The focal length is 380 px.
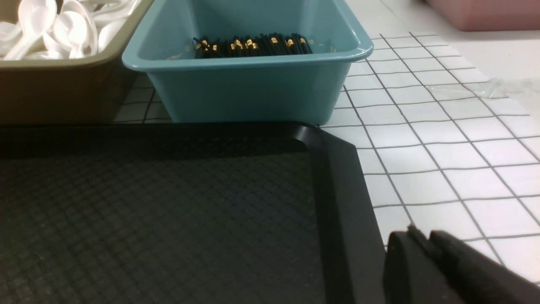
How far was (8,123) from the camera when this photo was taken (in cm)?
41.1

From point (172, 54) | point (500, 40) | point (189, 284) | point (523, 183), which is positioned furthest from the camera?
point (500, 40)

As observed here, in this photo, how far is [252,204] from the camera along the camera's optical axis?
12.89 inches

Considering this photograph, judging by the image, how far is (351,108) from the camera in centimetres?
44.9

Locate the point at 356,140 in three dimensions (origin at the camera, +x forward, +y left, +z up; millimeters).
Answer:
(400, -82, 19)

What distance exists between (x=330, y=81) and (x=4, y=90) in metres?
0.314

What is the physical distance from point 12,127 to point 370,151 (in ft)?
1.238

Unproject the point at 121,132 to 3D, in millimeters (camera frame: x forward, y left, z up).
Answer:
(402, 164, 27)

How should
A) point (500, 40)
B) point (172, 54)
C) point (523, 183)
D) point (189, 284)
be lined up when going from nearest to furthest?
point (189, 284) < point (523, 183) < point (172, 54) < point (500, 40)

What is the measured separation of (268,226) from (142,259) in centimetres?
9.7

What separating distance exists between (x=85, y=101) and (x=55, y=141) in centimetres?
5.6

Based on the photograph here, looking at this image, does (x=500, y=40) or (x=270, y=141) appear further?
(x=500, y=40)

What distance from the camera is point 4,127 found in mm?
408

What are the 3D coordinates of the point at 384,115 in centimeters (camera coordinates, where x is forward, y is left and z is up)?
(43.5, -12.1, 4.9)

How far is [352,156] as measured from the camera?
33.2cm

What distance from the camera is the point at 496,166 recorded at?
0.360 meters

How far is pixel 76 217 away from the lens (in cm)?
32.0

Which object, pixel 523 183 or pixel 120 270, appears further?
pixel 523 183

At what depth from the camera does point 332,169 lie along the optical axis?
32.1cm

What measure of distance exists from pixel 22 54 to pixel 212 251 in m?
0.310

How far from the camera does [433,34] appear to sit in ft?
2.021

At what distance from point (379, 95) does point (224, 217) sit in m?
0.260
